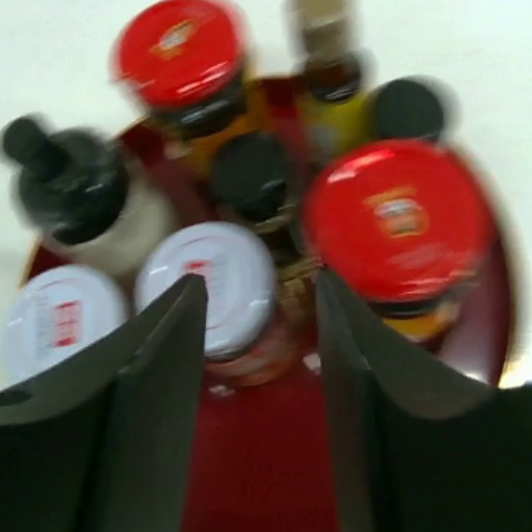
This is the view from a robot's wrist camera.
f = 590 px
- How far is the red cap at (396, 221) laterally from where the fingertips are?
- 4.9 centimeters right
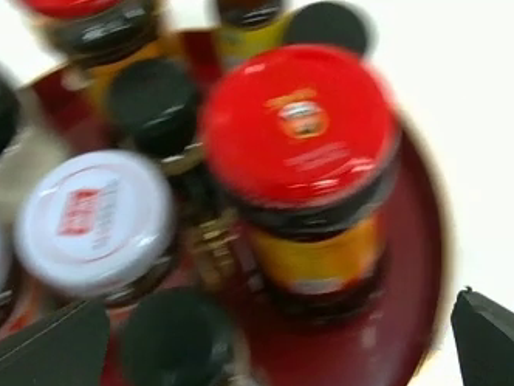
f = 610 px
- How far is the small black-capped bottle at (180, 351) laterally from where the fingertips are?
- 3.1 centimeters left
